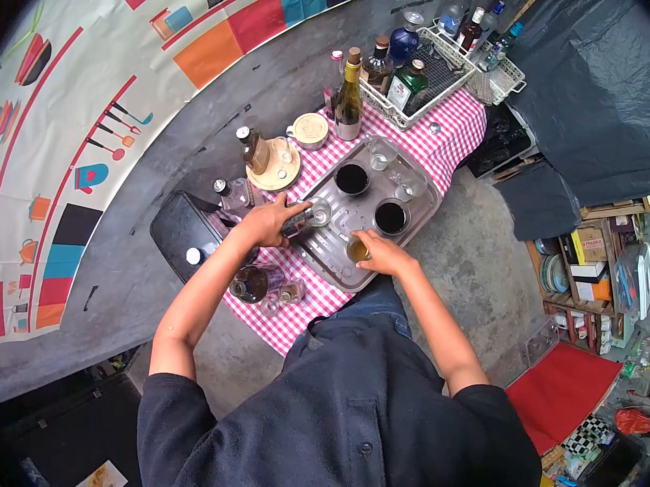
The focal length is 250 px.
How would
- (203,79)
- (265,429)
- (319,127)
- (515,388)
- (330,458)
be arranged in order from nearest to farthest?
(330,458), (265,429), (203,79), (319,127), (515,388)

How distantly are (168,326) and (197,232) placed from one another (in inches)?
8.46

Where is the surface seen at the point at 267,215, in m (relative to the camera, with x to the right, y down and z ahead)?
(-0.110, -0.052, 0.469)

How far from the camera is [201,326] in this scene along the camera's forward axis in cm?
35.5

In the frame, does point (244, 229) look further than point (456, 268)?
No

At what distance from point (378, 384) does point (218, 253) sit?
32.7 centimetres

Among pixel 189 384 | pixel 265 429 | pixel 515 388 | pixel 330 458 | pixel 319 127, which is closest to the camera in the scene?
pixel 330 458

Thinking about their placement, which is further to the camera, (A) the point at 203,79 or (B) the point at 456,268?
(B) the point at 456,268

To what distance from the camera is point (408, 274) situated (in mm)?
470

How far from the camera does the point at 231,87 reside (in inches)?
16.48

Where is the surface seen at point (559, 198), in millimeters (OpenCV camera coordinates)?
(1245, -245, 872)

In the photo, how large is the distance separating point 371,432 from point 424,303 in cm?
29.2

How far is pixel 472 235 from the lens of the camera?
135.6cm

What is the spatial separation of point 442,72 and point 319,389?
977 mm

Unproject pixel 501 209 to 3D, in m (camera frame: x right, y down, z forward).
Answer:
(1.175, -0.230, 1.360)

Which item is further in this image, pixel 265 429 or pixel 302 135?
pixel 302 135

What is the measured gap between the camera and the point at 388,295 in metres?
0.713

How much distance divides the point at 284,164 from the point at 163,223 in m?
0.360

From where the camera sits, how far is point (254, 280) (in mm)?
514

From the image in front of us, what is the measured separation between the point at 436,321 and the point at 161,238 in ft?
1.922

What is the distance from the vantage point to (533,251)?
51.22 inches

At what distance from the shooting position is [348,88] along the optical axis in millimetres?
491

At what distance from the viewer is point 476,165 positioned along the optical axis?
1.247m
